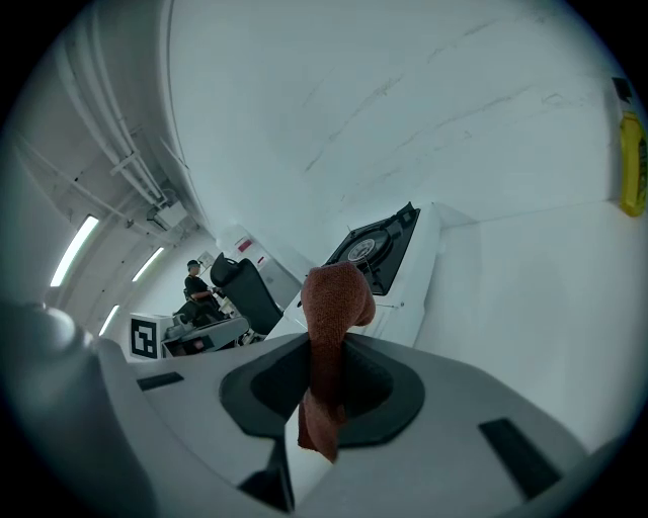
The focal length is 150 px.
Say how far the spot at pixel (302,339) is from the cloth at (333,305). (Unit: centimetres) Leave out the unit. 3.0
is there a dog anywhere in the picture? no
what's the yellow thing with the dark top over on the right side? it looks like a yellow bottle with a dark cap.
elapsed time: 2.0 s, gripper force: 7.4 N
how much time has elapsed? 2.0 s
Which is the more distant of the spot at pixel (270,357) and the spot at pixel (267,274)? spot at pixel (267,274)
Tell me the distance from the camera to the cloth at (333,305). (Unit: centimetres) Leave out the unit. 9.7
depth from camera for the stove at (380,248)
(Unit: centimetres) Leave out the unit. 26.3
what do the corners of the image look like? dark, nearly black
